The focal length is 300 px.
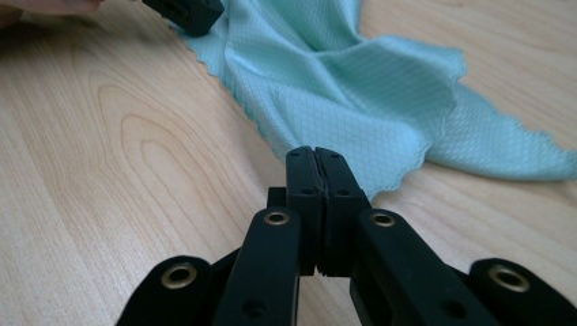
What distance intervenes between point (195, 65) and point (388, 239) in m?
0.155

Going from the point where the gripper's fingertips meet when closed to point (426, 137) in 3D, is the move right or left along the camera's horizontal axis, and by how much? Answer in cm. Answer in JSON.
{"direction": "right", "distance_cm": 4.7}

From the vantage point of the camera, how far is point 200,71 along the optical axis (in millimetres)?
173

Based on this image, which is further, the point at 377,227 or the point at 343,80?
the point at 343,80

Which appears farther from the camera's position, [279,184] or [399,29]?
[399,29]

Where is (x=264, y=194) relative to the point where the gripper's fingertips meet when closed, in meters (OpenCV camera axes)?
(-0.019, 0.008, 0.020)

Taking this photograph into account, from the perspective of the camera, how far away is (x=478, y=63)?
17.7 cm

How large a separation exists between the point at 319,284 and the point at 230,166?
0.215ft

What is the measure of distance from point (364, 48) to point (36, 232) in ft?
0.547

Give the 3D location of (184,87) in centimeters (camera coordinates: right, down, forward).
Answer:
(-5.8, -4.3, 16.7)

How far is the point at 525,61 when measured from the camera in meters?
0.178

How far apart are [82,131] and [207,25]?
94 millimetres

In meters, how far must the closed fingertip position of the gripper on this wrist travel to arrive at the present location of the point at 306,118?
0.026

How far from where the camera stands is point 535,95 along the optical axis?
0.537ft

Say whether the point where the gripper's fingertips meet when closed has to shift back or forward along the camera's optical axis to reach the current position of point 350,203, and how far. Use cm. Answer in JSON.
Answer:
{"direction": "back", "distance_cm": 3.8}

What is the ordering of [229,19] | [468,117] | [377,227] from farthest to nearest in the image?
1. [229,19]
2. [468,117]
3. [377,227]

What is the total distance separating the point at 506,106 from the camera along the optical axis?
15.9 cm

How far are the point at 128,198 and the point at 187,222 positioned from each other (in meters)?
0.030

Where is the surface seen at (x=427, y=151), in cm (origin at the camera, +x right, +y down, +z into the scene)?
(5.7, -0.5, 12.1)

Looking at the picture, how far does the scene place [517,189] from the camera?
13.2 centimetres

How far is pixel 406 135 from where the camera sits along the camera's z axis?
0.115m

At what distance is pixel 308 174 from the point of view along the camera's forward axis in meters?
0.085

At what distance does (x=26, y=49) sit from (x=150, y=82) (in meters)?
0.089

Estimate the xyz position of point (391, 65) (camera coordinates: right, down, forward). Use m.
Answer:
(0.046, -0.044, 0.132)

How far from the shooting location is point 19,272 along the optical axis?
0.381ft

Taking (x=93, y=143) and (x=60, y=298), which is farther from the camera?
(x=93, y=143)

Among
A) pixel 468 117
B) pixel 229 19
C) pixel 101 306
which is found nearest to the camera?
pixel 101 306
